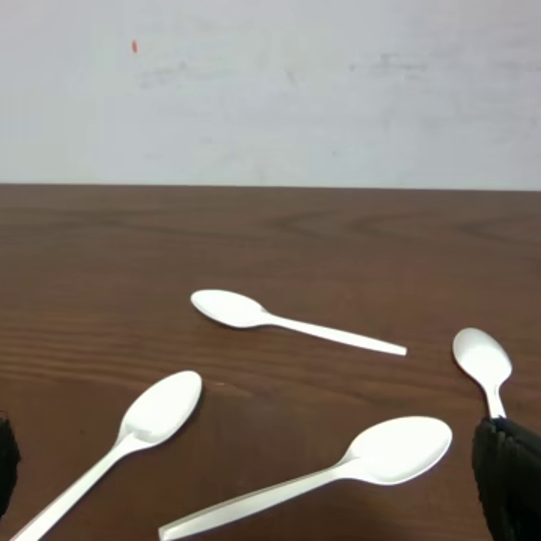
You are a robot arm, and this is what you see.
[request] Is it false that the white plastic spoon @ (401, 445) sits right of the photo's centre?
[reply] no
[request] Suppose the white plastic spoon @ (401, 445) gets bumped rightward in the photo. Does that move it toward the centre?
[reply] no
